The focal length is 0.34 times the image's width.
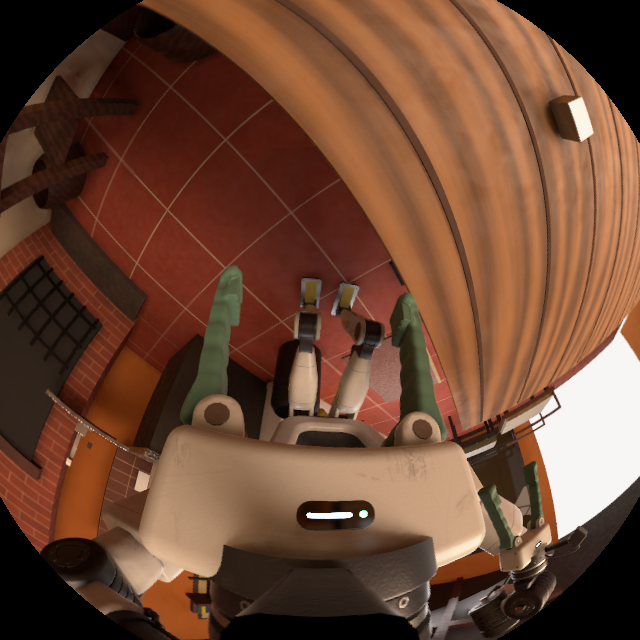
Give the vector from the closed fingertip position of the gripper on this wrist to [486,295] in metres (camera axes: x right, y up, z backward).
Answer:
(0.204, 0.010, -0.039)

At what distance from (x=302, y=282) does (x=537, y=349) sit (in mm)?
1047

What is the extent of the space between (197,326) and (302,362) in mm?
1057

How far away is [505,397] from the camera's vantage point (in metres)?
0.420

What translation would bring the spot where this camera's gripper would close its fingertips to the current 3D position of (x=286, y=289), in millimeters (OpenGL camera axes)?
(-187, 150, -1033)

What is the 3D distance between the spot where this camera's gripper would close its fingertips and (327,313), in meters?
1.145

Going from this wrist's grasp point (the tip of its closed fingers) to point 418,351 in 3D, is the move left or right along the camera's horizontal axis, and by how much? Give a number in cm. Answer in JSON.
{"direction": "right", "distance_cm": 5.7}

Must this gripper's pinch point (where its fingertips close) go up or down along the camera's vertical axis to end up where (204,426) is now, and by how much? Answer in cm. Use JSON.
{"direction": "down", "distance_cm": 5.5}

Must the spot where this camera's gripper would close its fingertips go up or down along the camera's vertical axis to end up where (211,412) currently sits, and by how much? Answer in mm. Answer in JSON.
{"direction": "down", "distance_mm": 52}

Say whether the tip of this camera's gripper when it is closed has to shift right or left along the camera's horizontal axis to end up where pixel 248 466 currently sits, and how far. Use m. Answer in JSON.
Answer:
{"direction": "left", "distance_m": 0.018}

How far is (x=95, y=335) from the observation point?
977 millimetres

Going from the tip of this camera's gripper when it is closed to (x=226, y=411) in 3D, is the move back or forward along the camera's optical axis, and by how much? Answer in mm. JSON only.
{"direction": "back", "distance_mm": 110}

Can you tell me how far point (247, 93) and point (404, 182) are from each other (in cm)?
99.2

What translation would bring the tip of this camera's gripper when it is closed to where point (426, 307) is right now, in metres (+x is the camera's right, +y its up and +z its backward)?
(0.121, -0.006, -0.055)

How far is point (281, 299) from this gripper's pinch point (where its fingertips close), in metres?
1.106

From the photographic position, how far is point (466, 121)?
0.099 m

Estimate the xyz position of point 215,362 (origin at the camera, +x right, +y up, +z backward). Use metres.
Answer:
(-0.045, -0.018, -0.087)

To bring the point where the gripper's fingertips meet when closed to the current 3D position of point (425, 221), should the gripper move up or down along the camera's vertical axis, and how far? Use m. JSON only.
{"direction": "up", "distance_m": 0.067}

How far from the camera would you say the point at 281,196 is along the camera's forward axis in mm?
872

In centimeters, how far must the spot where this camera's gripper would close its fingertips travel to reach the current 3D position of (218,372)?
11.0
